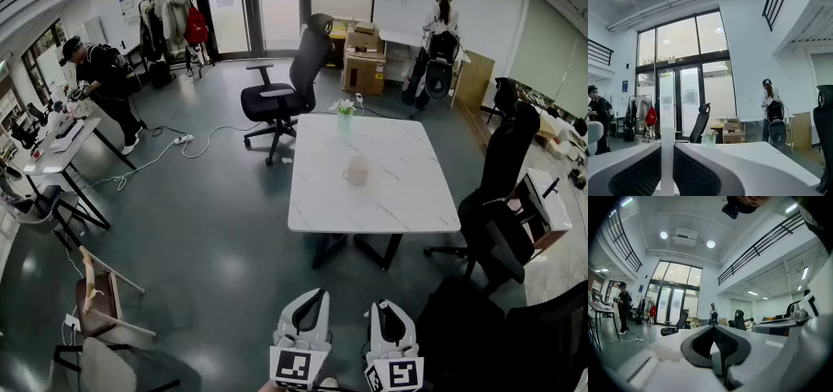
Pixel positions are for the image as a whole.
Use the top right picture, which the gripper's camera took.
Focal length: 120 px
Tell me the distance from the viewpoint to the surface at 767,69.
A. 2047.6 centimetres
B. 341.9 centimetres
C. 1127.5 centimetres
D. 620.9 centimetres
B
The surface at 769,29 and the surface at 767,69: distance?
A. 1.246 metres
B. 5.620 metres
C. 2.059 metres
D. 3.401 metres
A
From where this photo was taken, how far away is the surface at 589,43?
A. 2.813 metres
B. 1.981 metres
A
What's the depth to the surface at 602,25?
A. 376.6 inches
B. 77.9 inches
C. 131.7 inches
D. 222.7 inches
C
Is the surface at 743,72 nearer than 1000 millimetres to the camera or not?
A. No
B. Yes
A
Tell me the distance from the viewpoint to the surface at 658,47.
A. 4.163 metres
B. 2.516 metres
A
